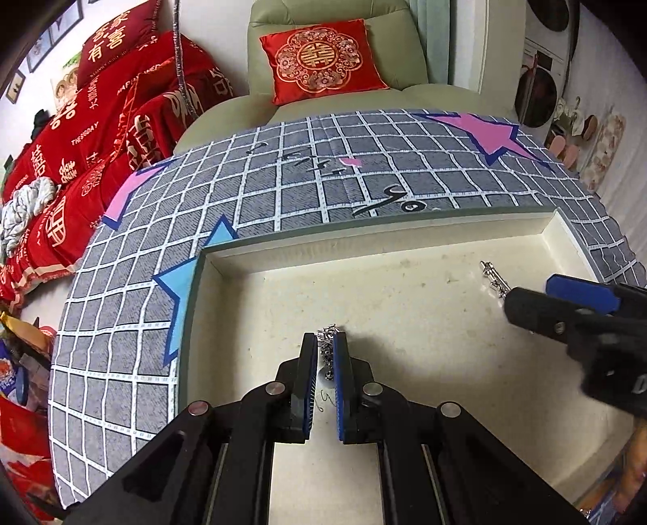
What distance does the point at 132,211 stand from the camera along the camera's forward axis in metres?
0.25

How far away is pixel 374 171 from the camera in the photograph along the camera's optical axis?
0.748ft

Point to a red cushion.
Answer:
[322,59]

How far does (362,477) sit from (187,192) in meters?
0.31

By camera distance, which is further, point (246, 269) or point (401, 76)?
point (401, 76)

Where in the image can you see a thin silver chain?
(326, 355)

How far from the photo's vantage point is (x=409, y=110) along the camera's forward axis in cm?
32.6

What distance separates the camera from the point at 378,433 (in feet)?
0.20

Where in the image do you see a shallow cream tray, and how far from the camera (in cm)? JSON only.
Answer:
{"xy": [376, 236], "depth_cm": 15.5}

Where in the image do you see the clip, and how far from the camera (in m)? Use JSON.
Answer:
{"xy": [494, 278], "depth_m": 0.149}

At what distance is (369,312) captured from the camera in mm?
146

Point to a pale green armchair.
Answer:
[409,49]

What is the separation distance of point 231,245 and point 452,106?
73.6 cm

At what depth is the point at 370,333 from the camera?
0.14 metres

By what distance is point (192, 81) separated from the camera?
720 millimetres

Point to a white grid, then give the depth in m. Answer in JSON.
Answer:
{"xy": [263, 190], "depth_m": 0.228}

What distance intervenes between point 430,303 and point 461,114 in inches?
15.49

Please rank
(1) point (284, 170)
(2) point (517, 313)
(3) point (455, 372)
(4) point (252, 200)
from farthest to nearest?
(1) point (284, 170)
(4) point (252, 200)
(3) point (455, 372)
(2) point (517, 313)

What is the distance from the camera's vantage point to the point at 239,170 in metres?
0.26

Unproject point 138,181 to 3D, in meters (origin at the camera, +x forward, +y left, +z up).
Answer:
(0.303, 0.310, 0.156)

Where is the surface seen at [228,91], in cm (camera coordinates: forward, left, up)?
(100.8, 53.7, 101.6)

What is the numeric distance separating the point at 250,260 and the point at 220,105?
0.75 metres

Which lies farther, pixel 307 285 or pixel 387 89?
pixel 387 89
